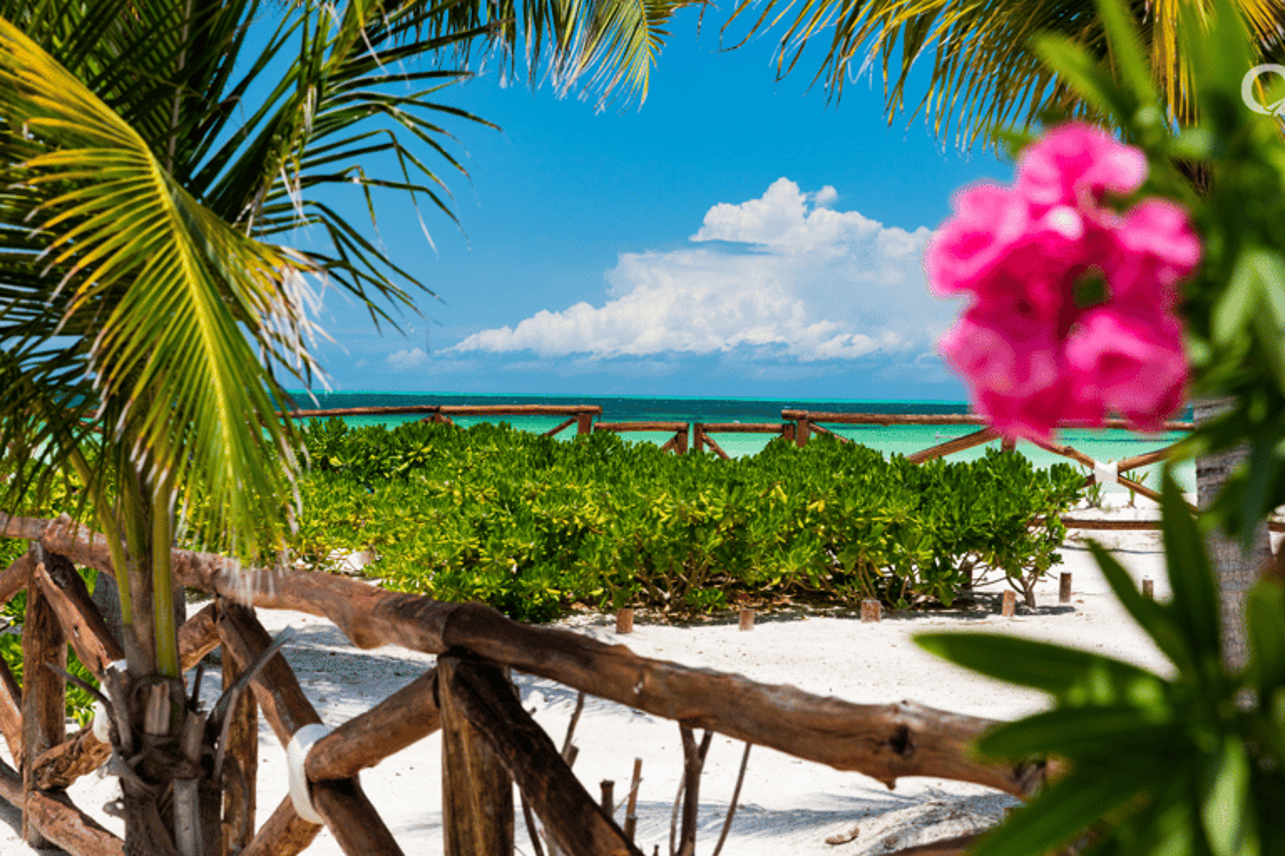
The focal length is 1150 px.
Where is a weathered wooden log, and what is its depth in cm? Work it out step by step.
Location: (609, 671)
Edge pixels: (49, 529), (1036, 779)
Apparent span = sqrt((1036 - 49)**2 + (779 - 529)**2) = 1018 px
True span ~ 210.0 cm
Depth = focal length * true span / apparent span = 1150 * 210.0 / 1018 = 237.2 cm
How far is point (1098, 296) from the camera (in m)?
1.26
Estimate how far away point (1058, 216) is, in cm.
126.7
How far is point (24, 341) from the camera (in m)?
2.81
